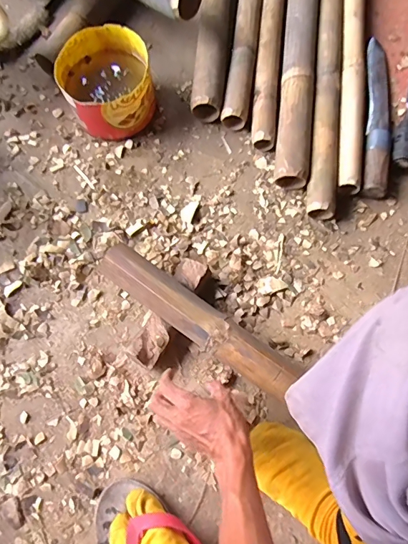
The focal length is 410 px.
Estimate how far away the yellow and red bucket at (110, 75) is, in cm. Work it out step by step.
Opposite edges: (106, 23), (106, 140)
True span ≈ 19.5 cm
Span in pixels = 140 - 23 = 117 px
Distance = focal length * true span / span in pixels = 410 * 19.5 / 117 = 68.3 cm
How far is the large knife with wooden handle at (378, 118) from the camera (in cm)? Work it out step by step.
Opposite edges: (380, 44), (376, 199)
True span ≈ 26.5 cm
Span in pixels = sqrt((380 - 376)^2 + (199 - 44)^2) = 155 px
Distance = focal length * true span / span in pixels = 410 * 26.5 / 155 = 70.1 cm
